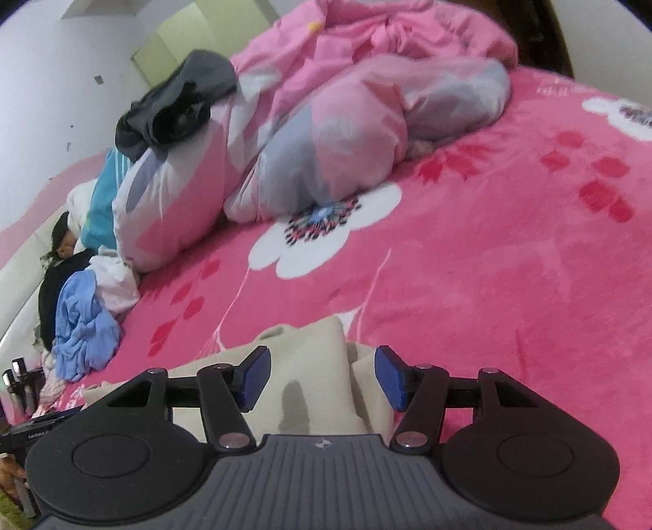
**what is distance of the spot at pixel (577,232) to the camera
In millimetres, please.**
Looks like 195 mm.

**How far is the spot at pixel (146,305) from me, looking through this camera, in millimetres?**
It's about 568 mm away.

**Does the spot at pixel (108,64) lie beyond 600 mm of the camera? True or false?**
True.

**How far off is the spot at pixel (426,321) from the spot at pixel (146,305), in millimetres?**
Straight line: 574 mm.

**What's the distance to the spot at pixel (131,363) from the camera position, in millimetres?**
About 417 mm.

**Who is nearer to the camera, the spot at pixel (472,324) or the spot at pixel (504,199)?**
The closer one is the spot at pixel (472,324).

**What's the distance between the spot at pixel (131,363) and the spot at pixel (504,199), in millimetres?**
About 572 mm, straight-line.

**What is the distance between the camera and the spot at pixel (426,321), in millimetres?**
About 217 mm.

